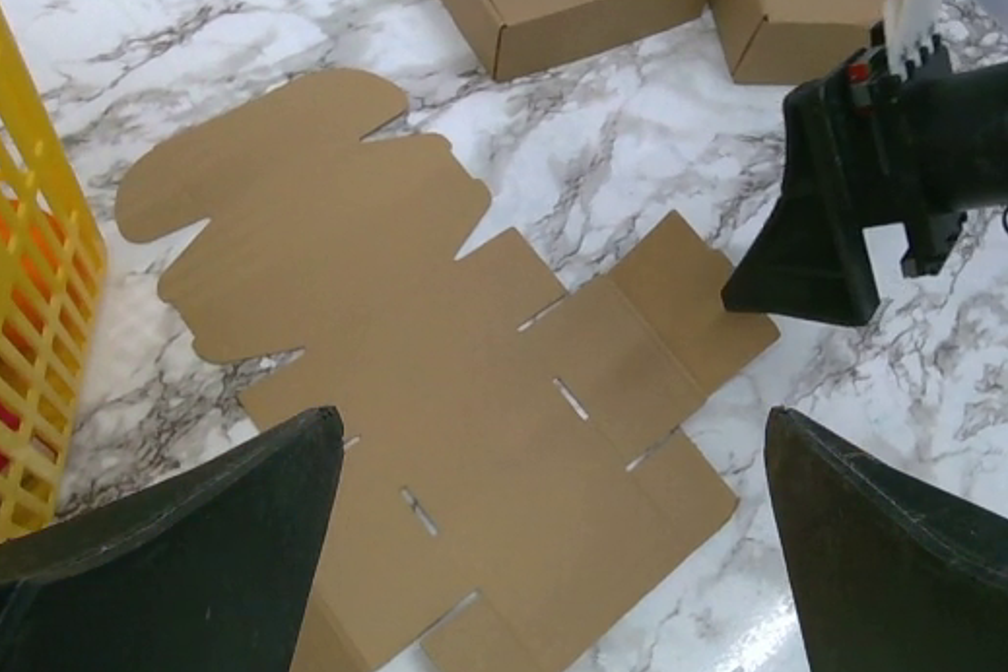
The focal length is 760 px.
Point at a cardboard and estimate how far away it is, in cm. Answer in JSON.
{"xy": [523, 490], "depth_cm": 41.6}
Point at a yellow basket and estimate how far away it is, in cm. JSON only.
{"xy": [30, 253], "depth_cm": 31.1}
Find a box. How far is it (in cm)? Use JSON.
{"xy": [791, 18], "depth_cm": 51.3}
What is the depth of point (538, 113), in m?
0.516
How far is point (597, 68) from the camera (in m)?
0.542
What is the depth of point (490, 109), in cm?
51.0
